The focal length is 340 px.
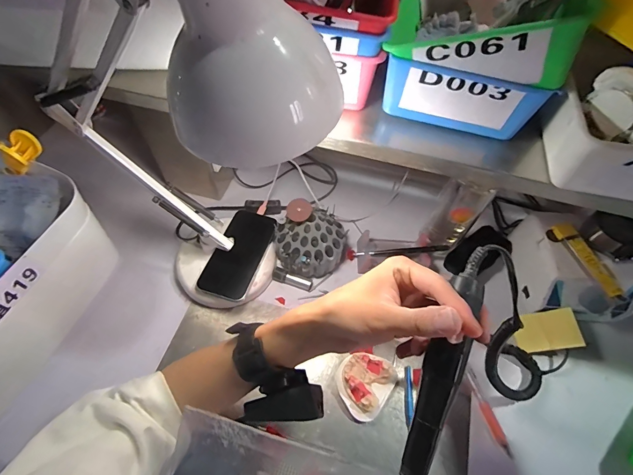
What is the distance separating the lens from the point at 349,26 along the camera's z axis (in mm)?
284

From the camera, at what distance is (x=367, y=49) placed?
0.30 metres

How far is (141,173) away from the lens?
0.43 metres

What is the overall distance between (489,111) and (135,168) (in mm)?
397

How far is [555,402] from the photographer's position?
0.44 m

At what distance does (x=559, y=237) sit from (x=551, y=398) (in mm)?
213

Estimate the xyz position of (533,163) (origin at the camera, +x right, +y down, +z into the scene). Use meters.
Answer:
(0.219, -0.074, 0.345)

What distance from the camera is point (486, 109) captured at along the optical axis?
1.038 feet

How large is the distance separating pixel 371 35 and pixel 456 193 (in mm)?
244

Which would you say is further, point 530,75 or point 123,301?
point 123,301

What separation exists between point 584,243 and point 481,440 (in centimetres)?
28.9

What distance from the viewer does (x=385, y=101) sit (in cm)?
34.3

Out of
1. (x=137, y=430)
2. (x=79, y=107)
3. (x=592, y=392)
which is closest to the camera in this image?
(x=137, y=430)

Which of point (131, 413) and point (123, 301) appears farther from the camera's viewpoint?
point (123, 301)

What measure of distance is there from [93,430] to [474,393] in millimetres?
427

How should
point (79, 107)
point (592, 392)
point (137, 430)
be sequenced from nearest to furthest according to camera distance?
point (137, 430) < point (79, 107) < point (592, 392)

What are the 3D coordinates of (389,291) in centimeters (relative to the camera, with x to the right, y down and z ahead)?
(5.6, 4.1, 26.3)

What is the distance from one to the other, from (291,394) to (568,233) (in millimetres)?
427

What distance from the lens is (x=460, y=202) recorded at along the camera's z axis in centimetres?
46.1

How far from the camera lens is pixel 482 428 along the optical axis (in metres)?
0.42

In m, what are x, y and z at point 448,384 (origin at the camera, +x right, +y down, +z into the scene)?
(0.089, 0.099, 0.230)

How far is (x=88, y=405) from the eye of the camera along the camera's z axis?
32.2 centimetres
